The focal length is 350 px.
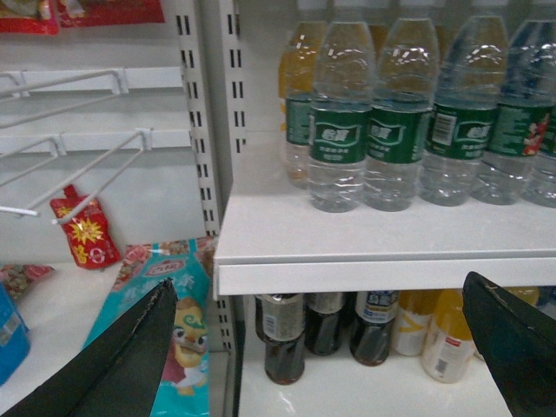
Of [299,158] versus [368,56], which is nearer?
[368,56]

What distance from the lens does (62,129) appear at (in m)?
0.58

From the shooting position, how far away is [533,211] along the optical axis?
408mm

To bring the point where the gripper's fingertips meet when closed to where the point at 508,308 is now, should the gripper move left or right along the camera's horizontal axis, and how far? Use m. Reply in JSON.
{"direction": "right", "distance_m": 0.045}

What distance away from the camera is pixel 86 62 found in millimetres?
541

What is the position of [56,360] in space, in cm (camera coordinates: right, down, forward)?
(-34.4, 21.4, 52.0)

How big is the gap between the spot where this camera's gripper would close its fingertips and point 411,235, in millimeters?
292

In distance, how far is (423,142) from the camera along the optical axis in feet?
1.22

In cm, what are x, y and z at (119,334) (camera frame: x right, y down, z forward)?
(-3.6, 2.5, 7.6)

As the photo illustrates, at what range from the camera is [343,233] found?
0.37 meters

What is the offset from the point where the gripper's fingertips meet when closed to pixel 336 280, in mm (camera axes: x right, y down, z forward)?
(40, 37, 236)

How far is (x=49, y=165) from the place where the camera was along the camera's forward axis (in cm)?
62.3

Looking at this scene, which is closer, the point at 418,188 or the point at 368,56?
the point at 368,56

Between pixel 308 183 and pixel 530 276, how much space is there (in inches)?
9.76

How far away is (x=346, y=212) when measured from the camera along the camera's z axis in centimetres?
41.1

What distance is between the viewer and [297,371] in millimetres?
538

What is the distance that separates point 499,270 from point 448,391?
28.9 cm

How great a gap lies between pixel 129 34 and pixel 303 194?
1.221ft

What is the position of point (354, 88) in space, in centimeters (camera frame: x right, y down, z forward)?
(6.7, -12.8, 34.1)

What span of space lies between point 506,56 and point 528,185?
0.16 m

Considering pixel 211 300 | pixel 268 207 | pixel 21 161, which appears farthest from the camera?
pixel 211 300

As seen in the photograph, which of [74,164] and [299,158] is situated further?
[74,164]

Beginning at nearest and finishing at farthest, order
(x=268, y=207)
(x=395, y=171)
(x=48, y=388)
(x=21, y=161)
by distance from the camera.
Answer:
(x=48, y=388), (x=395, y=171), (x=268, y=207), (x=21, y=161)

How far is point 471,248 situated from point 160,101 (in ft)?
1.70

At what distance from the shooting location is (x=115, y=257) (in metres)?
0.72

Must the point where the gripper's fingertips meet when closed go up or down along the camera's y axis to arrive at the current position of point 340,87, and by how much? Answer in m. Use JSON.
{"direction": "up", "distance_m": 0.151}

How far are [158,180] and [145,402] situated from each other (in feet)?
2.04
